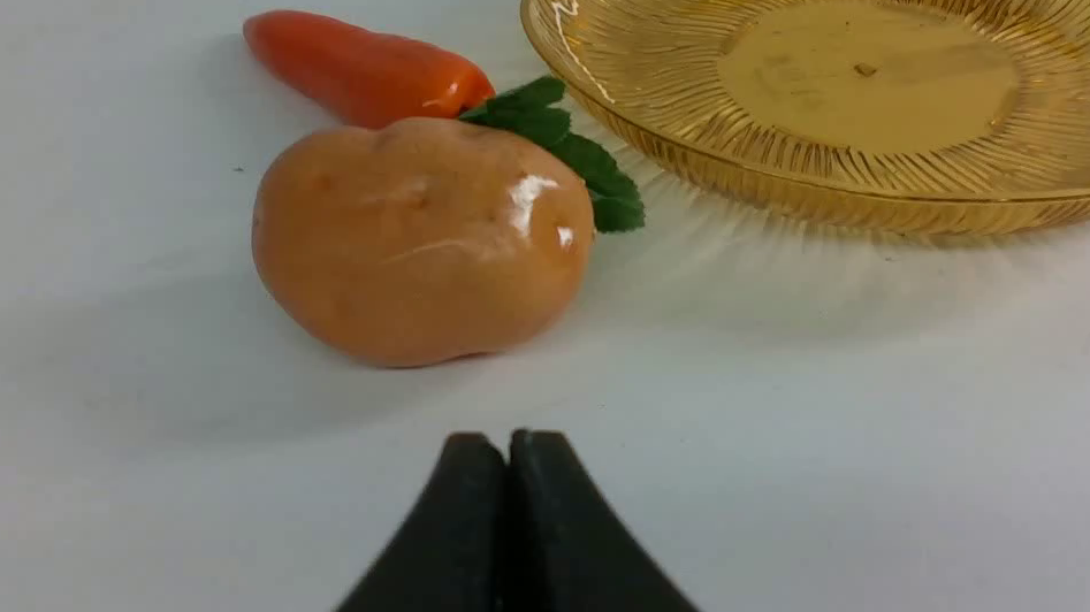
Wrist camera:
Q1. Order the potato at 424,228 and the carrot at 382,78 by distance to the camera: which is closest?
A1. potato

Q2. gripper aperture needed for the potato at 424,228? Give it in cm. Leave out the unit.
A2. 9.0

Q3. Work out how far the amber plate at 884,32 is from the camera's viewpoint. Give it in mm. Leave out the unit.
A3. 405

